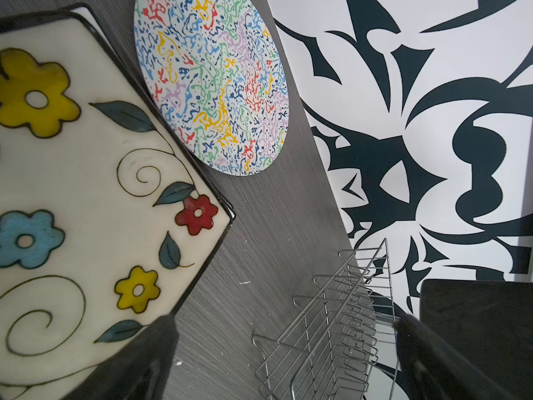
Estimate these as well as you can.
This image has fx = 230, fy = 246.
Which vertical way does the arm shift, in its camera's picture, to aim straight at the round squiggle plate @ (207, 50)?
(A) up (B) down
Answer: (A)
how far is the flowered square plate @ (90, 221) away from the gripper tips
(A) 106 millimeters (B) 167 millimeters
Answer: (B)
left or right of the jaws: the round squiggle plate @ (207, 50)
(A) right (B) left
Answer: (B)
What is the projected distance from the fingertips to the round squiggle plate @ (207, 50) along the approach direction?
(A) 190 millimeters (B) 281 millimeters (C) 617 millimeters (D) 416 millimeters
Answer: (B)
